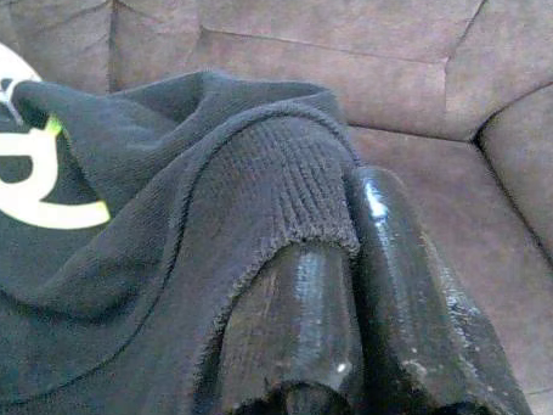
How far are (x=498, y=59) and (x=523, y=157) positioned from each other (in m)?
0.18

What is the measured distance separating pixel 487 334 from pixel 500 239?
73.5 centimetres

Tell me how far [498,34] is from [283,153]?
90.5cm

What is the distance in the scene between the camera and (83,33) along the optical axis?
82.4cm

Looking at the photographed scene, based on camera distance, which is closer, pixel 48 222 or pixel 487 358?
pixel 487 358

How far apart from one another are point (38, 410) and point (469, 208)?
748 mm

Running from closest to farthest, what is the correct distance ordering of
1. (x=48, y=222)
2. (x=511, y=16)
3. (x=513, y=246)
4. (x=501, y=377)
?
(x=501, y=377), (x=48, y=222), (x=513, y=246), (x=511, y=16)

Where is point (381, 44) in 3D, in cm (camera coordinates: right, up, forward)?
(17.6, 27.4, 84.4)

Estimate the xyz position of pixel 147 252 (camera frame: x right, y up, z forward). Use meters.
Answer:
(-0.031, -0.011, 0.118)

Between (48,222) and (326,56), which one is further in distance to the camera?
(326,56)

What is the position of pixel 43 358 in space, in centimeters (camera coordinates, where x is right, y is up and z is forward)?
(-6.2, -4.0, 12.9)

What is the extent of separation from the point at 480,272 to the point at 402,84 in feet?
1.20

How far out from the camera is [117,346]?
4.74 inches

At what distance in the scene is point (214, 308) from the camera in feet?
0.21

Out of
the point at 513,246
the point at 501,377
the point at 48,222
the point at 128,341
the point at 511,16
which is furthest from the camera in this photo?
the point at 511,16

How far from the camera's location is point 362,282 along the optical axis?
0.212 feet

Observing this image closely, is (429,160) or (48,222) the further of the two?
(429,160)

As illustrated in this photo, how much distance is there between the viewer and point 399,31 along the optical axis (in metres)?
0.84

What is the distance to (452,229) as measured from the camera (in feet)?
2.38

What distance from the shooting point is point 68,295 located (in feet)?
0.41

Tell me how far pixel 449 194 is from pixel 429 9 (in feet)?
1.02

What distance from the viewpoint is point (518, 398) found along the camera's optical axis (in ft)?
0.20

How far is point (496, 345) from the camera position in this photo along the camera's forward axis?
0.205ft
